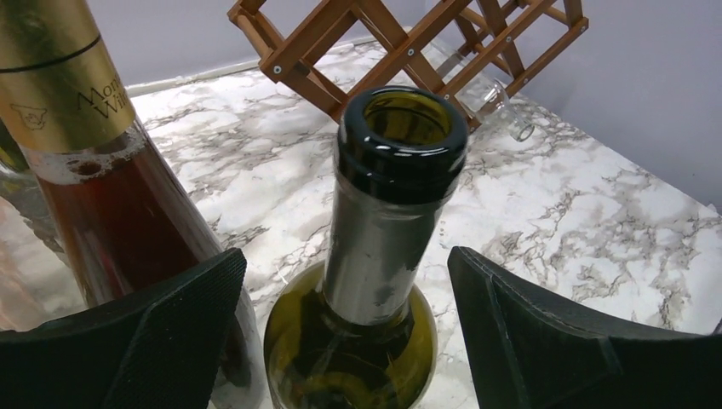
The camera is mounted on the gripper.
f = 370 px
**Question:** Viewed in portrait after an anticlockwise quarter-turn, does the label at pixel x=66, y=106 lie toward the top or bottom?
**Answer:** bottom

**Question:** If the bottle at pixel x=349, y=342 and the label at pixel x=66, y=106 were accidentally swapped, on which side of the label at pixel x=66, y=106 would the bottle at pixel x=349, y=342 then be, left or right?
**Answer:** left

